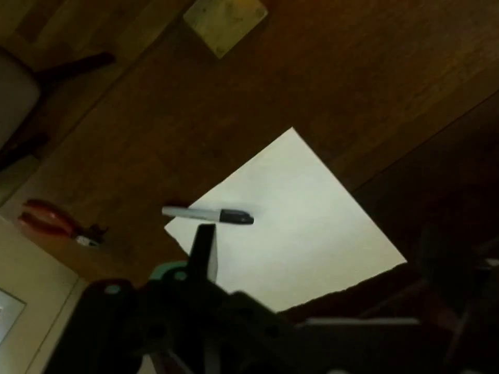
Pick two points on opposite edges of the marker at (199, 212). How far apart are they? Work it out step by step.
Real size ~ 13.6 cm
Edge pixels: (162, 208), (253, 219)
Size in the image = sqrt((253 - 162)**2 + (219 - 208)**2) = 92 px
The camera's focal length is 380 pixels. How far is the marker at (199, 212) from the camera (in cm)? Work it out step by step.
Depth = focal length * real size / size in the image = 380 * 13.6 / 92 = 56.2 cm
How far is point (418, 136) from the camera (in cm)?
52.0
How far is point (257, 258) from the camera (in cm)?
62.4
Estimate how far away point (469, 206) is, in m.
0.570
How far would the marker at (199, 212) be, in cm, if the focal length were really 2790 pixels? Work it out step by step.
Depth = focal length * real size / size in the image = 2790 * 13.6 / 92 = 412.4 cm
